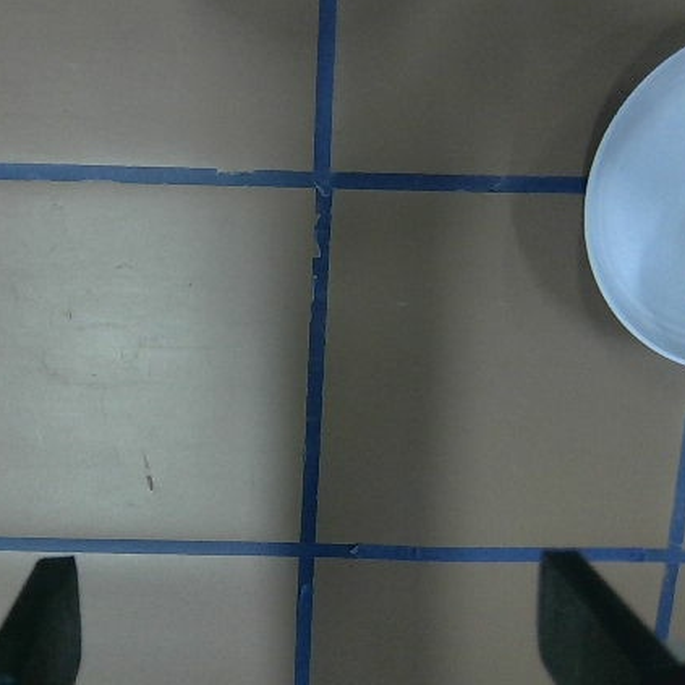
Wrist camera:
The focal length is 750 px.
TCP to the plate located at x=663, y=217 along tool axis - 299 millimeters
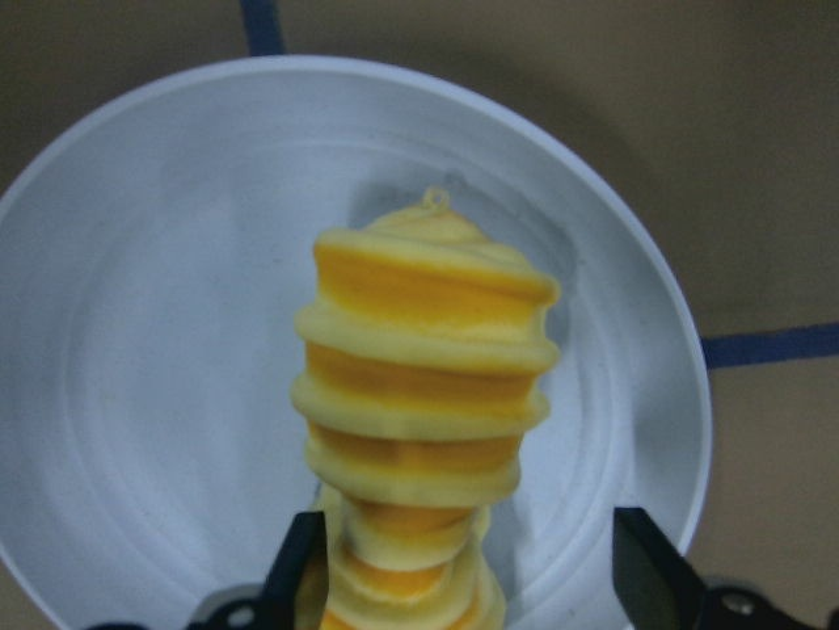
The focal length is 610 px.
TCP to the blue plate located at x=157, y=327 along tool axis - 25 millimeters
